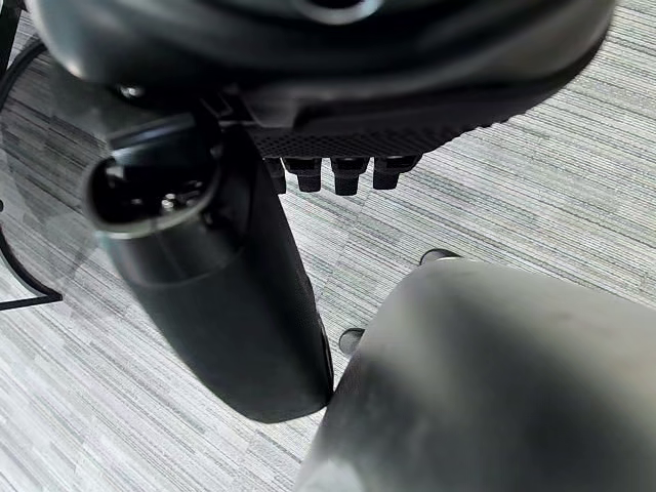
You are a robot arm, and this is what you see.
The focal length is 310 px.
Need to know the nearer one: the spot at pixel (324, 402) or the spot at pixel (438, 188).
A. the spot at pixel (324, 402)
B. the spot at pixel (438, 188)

A

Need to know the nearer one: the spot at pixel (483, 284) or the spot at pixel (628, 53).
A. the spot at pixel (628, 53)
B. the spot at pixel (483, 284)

B

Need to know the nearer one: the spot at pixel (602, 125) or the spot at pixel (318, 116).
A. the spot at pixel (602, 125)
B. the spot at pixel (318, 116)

B

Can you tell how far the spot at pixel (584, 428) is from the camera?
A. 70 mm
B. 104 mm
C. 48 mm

A

